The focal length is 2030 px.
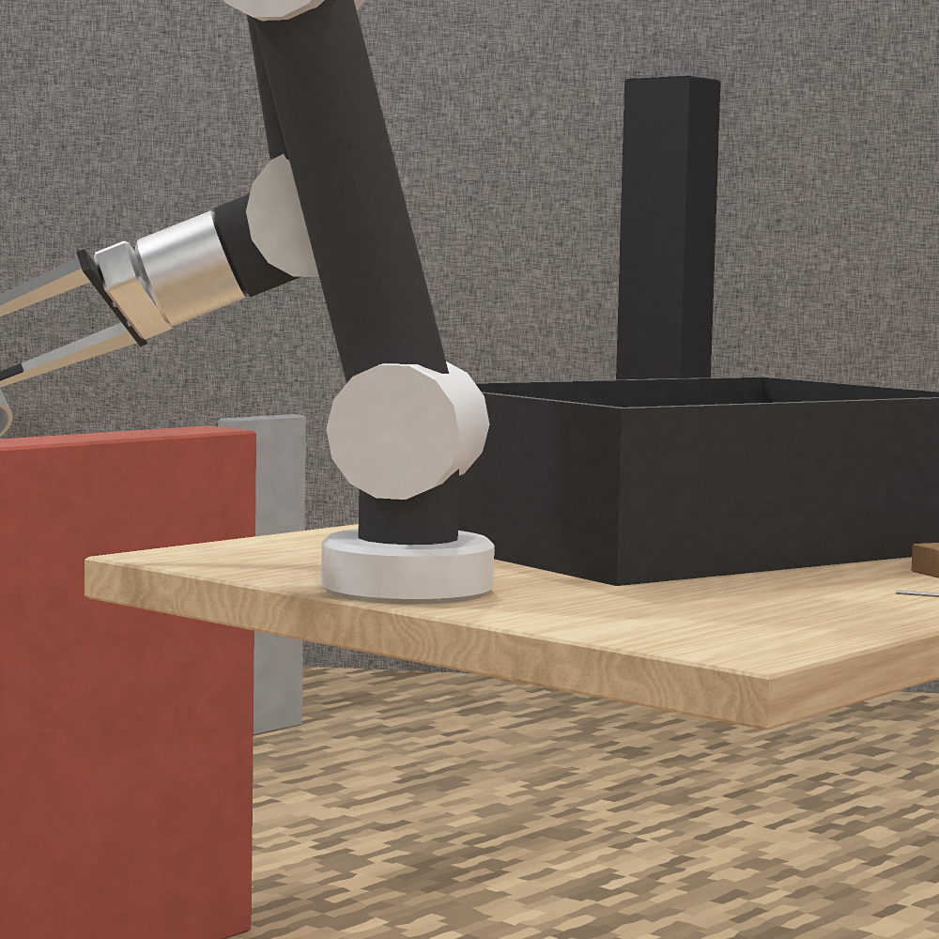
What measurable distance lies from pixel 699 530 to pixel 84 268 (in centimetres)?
45.3

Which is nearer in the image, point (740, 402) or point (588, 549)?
point (588, 549)

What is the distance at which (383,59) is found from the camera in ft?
15.055

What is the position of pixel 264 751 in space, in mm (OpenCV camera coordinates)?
(-396, 545, 3923)

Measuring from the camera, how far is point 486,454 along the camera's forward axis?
1.484m

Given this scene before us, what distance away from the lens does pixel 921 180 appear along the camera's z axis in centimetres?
448.9

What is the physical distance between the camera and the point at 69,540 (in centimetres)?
257.3

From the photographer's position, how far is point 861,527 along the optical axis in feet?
4.934

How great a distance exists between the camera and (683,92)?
443.6 centimetres

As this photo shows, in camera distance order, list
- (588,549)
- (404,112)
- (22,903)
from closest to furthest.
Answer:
1. (588,549)
2. (22,903)
3. (404,112)

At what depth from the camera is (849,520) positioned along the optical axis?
1496 millimetres

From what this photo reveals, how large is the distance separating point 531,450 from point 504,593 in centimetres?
14.8

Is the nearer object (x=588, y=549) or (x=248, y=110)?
(x=588, y=549)

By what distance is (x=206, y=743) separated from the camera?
2.781 m

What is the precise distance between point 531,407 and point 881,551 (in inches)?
11.63

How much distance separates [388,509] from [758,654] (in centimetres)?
27.7

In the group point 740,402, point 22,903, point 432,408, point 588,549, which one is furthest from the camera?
point 22,903

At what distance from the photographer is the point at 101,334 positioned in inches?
56.20

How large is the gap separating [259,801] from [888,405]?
7.400ft

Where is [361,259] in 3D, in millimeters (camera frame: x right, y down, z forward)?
(-68, -133, 1285)

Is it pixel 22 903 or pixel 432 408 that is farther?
pixel 22 903

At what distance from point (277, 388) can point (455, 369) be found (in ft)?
11.064

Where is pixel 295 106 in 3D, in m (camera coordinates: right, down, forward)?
(-0.110, -0.230, 1.287)
